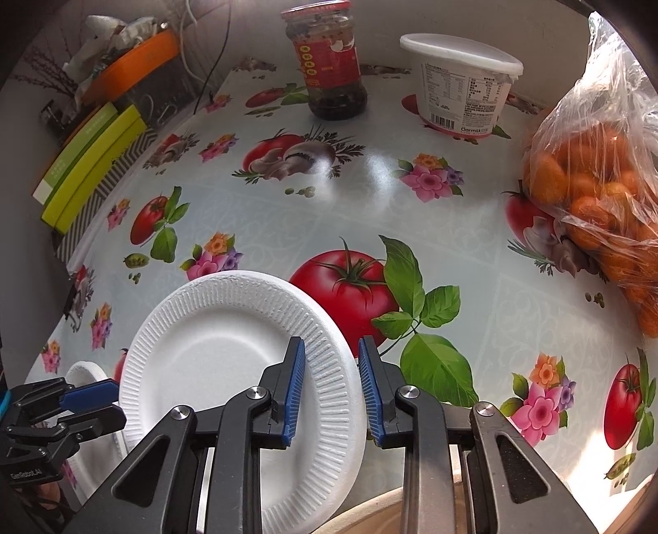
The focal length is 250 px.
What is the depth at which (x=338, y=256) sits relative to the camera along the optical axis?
160 mm

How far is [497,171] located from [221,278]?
23.1cm

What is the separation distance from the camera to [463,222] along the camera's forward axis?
0.15 meters

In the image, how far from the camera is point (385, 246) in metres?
0.16

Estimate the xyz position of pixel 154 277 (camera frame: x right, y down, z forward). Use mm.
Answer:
(-160, -2, 192)

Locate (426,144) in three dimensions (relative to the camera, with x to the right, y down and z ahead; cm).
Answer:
(8.8, -12.2, 19.3)

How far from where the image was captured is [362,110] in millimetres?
233

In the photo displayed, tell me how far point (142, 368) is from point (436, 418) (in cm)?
18.7

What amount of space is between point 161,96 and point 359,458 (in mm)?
672

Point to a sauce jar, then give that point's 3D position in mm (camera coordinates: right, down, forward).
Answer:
(329, 62), at (1, -201, 170)

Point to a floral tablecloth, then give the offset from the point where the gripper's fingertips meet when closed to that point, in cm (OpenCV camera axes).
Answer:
[370,197], offset (3.0, -9.6, 4.7)

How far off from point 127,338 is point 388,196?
253mm

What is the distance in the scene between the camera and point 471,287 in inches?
5.27

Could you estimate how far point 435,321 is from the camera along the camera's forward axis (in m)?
0.13

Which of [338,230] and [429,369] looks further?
[338,230]

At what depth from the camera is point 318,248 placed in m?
0.17

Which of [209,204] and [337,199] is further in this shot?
[209,204]

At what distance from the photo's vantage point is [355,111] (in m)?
0.22

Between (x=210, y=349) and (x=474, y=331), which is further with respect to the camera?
(x=210, y=349)

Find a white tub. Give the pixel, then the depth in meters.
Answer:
(461, 90), 0.145 meters
